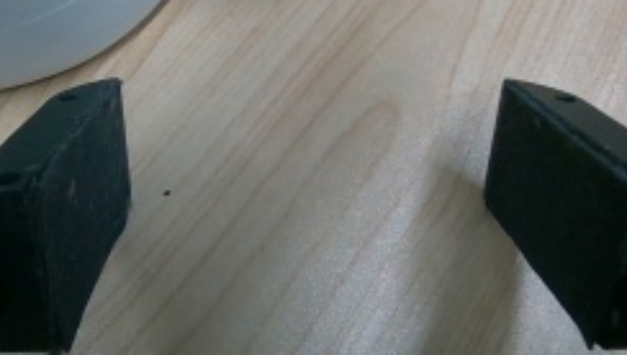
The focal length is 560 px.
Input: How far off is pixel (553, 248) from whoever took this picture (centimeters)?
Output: Around 8.0 cm
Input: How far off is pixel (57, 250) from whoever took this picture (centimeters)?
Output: Around 6.8 cm
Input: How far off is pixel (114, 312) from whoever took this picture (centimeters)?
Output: Around 9.6 cm
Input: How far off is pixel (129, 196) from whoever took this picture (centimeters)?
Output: Around 10.2 cm
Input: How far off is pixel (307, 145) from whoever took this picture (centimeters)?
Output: Around 11.0 cm
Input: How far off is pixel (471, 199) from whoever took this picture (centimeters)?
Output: Around 10.8 cm
